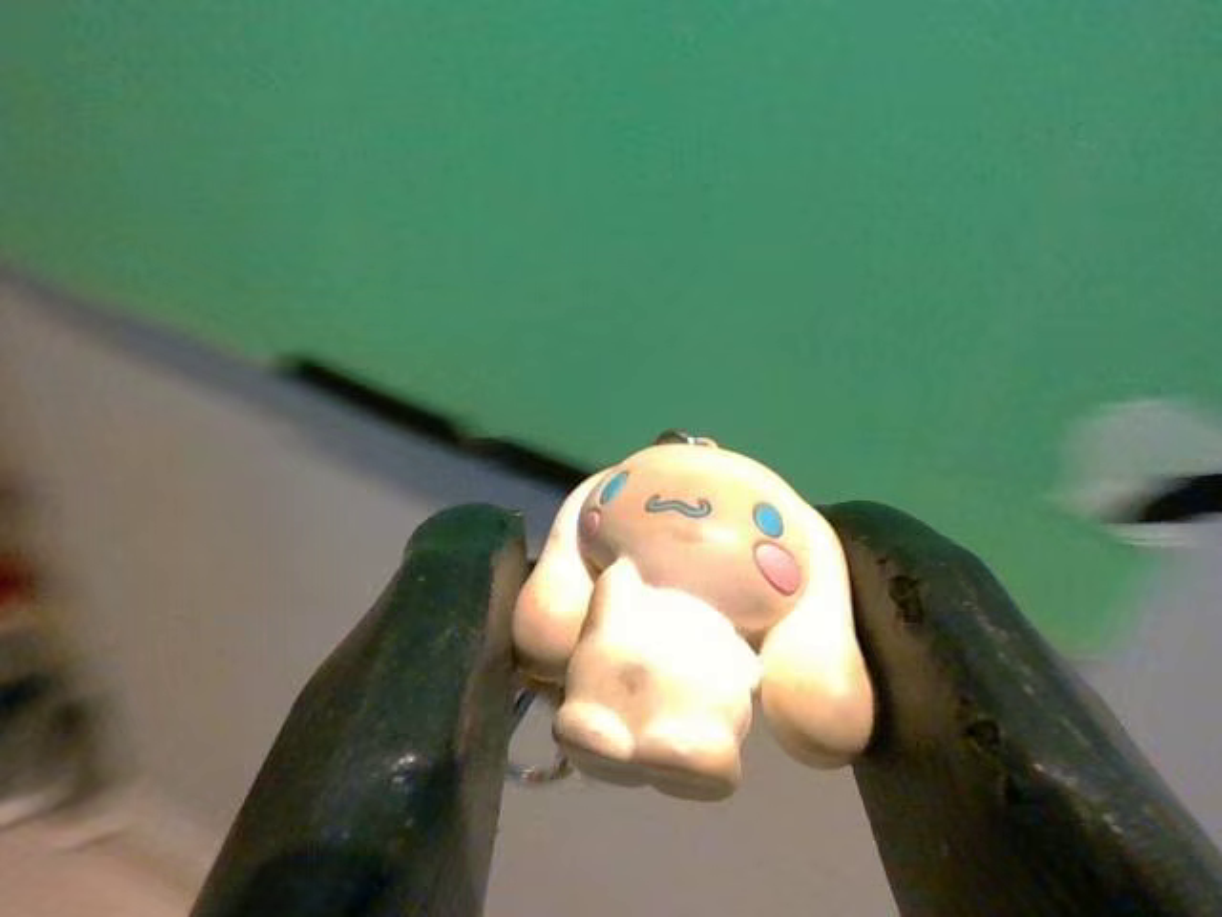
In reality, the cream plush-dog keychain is 3.7cm wide.
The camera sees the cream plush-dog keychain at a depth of 7.8cm.
